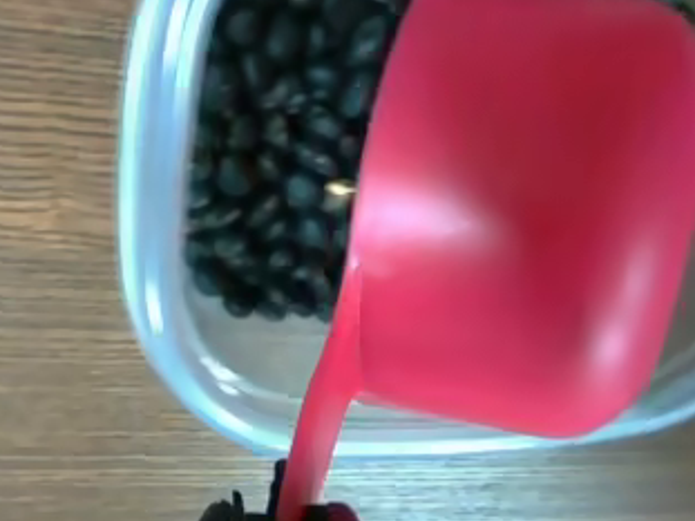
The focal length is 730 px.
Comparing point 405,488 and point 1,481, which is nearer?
point 1,481

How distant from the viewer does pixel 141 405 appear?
211 millimetres

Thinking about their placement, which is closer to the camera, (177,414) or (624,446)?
(177,414)

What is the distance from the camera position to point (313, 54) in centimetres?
15.9

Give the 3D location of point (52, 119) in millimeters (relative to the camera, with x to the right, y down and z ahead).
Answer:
(-74, -35, 175)

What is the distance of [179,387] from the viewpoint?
13.0cm

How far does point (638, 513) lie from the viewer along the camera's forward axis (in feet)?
1.034

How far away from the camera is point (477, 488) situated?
0.275 meters

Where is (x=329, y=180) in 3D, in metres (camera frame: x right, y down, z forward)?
(-0.005, -0.019, 0.170)

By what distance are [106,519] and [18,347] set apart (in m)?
0.066

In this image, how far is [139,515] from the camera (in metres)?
0.224

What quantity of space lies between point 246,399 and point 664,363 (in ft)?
0.370

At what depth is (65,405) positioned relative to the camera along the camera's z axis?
0.663ft

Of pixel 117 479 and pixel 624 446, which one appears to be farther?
pixel 624 446

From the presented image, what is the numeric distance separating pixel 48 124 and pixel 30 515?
0.390 ft

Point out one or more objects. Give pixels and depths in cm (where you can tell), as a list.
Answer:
- black beans (278, 121): 16.1 cm
- clear plastic tub (159, 287)
- pink scoop (535, 209)

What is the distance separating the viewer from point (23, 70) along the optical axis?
0.554 feet

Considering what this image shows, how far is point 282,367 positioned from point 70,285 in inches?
2.75
